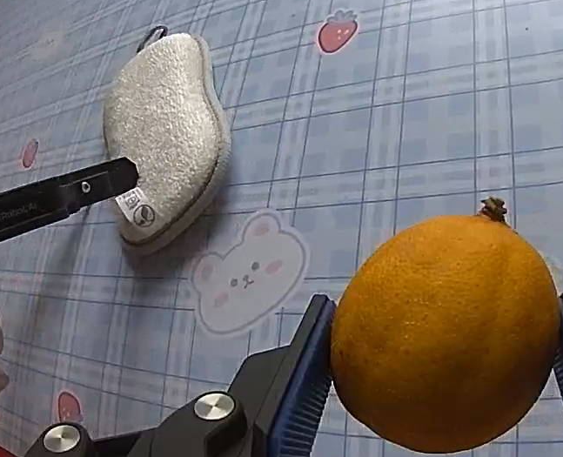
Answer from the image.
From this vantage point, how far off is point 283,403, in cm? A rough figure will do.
Somewhere near 9 centimetres.
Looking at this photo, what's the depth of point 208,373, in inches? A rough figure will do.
Point 208,373 sits about 10 inches away.
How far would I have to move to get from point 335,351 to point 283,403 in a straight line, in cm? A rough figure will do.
2 centimetres
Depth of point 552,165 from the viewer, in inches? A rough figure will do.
Close to 8 inches.
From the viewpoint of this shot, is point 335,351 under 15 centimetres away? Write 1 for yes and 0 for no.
1
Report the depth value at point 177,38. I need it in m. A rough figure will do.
Somewhere near 0.32 metres.
